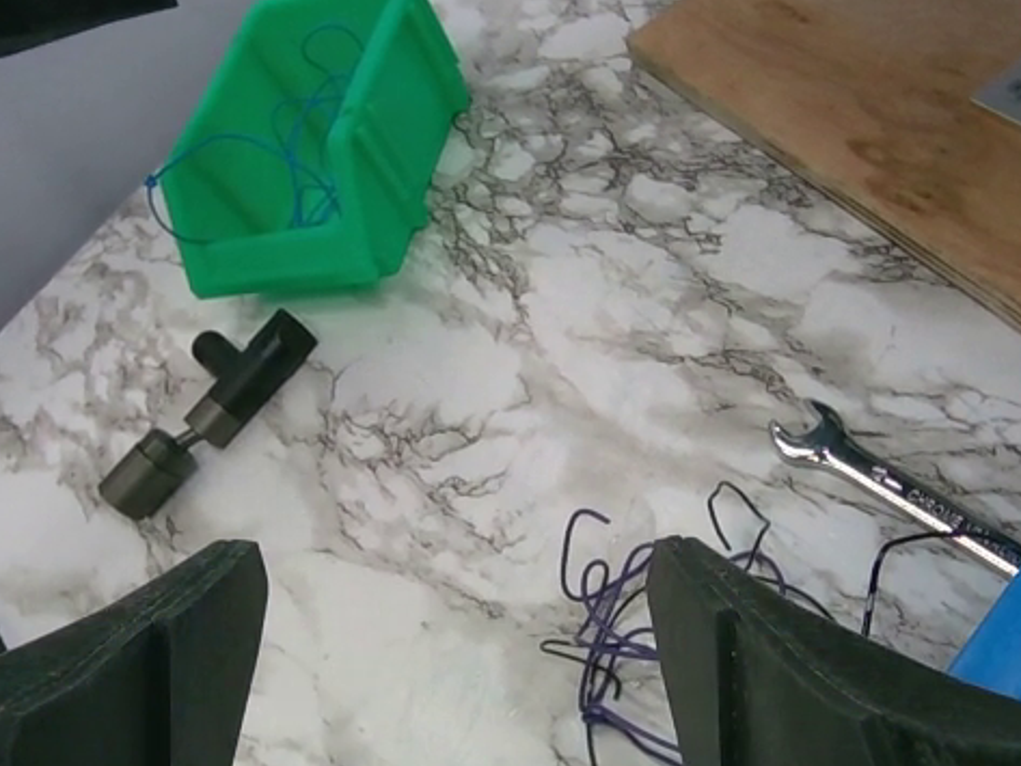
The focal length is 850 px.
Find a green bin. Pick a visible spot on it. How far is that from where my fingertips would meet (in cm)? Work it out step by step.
Where the fingertips would meet: pixel (454, 561), depth ≈ 14.9 cm
Green bin: pixel (342, 50), depth ≈ 49.8 cm
Ahead = object depth - fingertip depth = 49.8 - 14.9 = 34.9 cm
Right of the fingertips ≈ -8.1 cm
Down from the fingertips ≈ -25.5 cm
Distance = √(ahead² + right² + down²) = √(34.9² + (-8.1)² + (-25.5)²) = 44.0 cm
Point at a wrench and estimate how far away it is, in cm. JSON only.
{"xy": [825, 445], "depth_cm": 29.8}
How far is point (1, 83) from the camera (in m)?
0.581
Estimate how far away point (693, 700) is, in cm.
12.6
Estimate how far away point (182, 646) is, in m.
0.110
